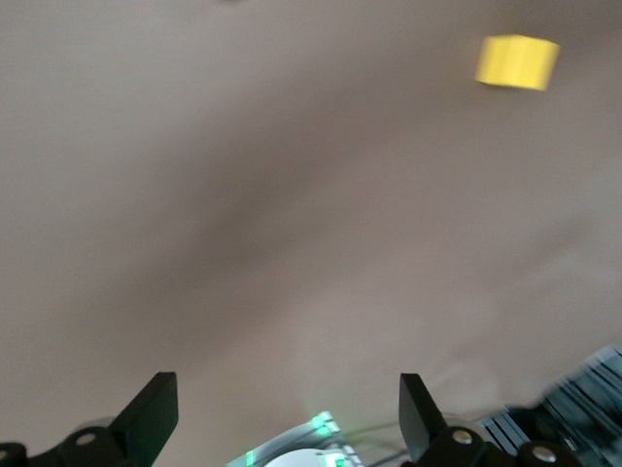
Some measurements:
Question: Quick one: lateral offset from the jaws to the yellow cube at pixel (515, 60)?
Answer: right by 9.4 in

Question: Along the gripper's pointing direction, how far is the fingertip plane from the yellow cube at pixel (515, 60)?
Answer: 11.1 in

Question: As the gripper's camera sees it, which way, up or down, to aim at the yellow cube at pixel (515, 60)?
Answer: up

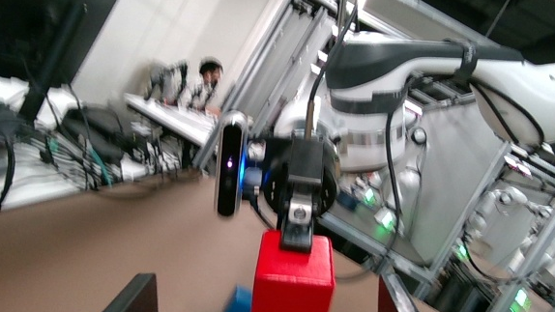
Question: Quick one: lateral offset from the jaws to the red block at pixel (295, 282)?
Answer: right by 0.5 in

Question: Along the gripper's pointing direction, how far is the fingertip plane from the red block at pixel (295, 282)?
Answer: 4.0 in

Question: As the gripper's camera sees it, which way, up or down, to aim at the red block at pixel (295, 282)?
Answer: down

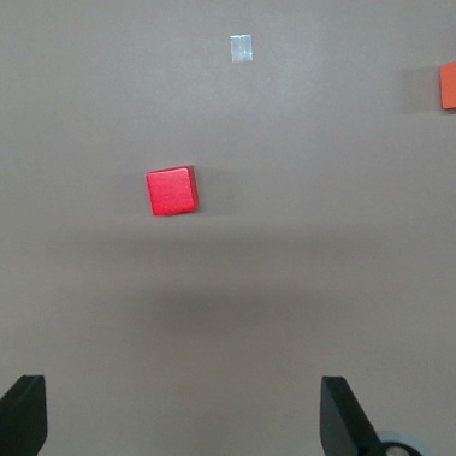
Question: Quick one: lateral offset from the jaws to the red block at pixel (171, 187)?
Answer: left by 1.5 in

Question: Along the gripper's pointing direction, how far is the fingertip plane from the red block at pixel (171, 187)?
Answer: 14.5 in

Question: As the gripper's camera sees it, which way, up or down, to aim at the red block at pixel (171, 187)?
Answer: up

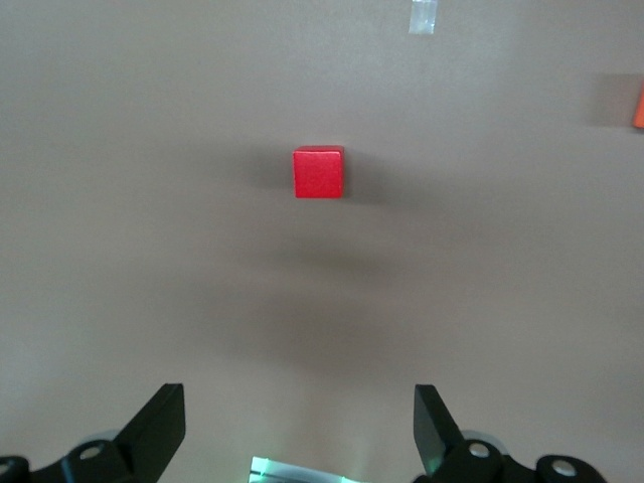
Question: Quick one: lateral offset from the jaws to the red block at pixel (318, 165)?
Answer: right by 0.1 in

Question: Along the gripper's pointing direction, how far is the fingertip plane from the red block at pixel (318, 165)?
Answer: 9.6 in

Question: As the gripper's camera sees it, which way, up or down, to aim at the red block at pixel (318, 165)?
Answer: up

